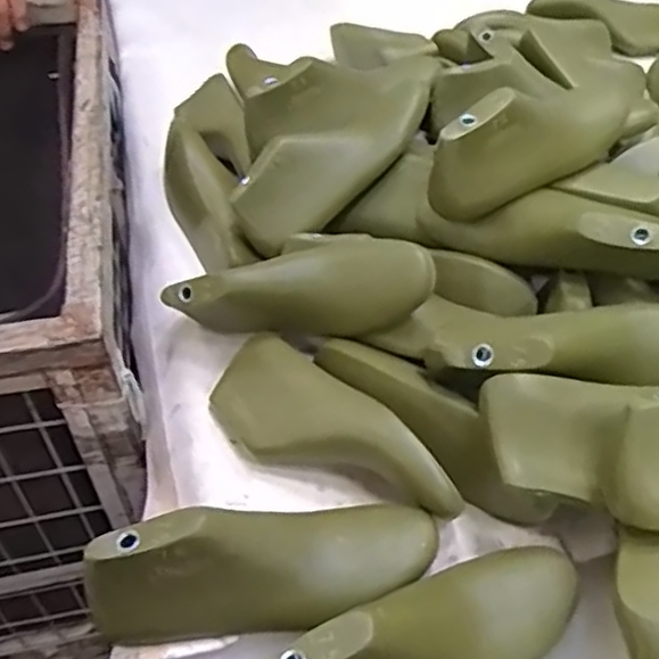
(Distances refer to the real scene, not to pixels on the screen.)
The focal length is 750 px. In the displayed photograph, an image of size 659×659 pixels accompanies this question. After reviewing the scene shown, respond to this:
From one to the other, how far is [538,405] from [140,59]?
0.852 m

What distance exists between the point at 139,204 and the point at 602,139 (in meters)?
0.519

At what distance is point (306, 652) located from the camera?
452mm

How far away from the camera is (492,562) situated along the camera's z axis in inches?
21.15

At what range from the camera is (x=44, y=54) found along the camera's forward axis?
1031 mm

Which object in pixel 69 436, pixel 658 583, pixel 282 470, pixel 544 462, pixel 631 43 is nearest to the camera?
pixel 658 583

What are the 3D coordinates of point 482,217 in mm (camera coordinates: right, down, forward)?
(143, -104, 697)

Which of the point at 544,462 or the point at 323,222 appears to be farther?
the point at 323,222

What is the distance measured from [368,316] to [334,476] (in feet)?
0.457

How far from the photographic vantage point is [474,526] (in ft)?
1.966

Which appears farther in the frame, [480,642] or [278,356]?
[278,356]

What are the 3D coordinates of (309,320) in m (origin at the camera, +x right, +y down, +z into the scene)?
(-0.018, -0.008, 0.672)

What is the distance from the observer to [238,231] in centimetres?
76.3

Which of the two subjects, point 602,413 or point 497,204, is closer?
point 602,413

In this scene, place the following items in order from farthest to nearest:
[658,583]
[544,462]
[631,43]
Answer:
[631,43] → [544,462] → [658,583]

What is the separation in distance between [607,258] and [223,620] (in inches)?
16.88

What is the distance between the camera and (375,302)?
2.124 ft

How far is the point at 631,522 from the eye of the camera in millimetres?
491

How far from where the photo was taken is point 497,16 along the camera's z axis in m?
1.073

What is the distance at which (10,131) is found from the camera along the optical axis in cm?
113.1

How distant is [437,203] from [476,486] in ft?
0.827

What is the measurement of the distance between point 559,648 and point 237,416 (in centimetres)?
31.4

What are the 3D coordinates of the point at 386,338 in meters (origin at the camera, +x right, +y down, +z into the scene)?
(0.051, 0.008, 0.671)
